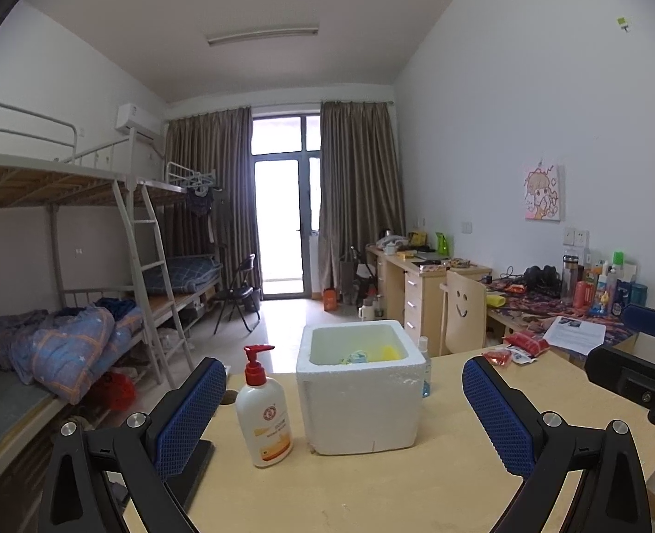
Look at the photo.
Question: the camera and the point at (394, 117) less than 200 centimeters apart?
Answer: no

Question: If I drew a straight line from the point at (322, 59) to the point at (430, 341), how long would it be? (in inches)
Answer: 132.6 inches

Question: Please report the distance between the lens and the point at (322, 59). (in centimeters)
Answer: 287.5 centimeters

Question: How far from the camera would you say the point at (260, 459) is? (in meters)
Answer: 0.340 meters

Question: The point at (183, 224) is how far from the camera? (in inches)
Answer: 143.0 inches

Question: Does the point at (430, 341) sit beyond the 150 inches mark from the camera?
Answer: no

